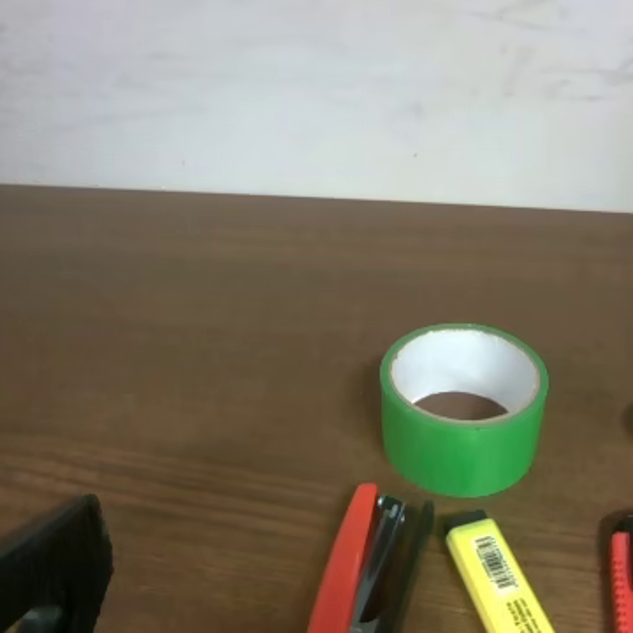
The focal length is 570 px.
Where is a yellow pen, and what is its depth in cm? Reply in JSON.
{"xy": [502, 596], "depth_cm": 23.5}
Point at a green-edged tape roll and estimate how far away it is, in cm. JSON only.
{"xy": [463, 458], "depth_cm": 28.0}
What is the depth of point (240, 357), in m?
0.399
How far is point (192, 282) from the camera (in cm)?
48.7
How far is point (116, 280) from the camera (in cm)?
49.1
